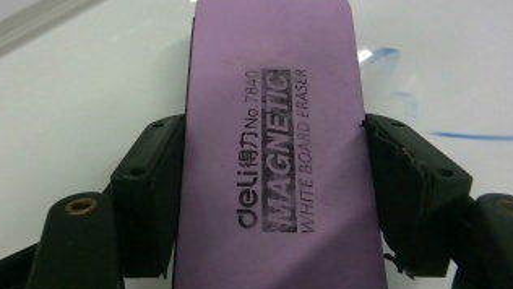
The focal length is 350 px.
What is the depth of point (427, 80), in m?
0.133
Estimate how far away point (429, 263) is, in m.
0.071
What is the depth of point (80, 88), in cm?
14.3
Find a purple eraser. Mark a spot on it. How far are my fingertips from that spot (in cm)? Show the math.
Where the fingertips would meet: at (270, 153), depth ≈ 11.4 cm
Purple eraser: at (280, 260), depth ≈ 7.8 cm
Forward = object depth - fingertip depth = 7.8 - 11.4 = -3.6 cm
Right of the fingertips ≈ -0.1 cm
Down from the fingertips ≈ 2.2 cm
Straight-line distance = √(forward² + right² + down²) = √((-3.6)² + (-0.1)² + 2.2²) = 4.2 cm
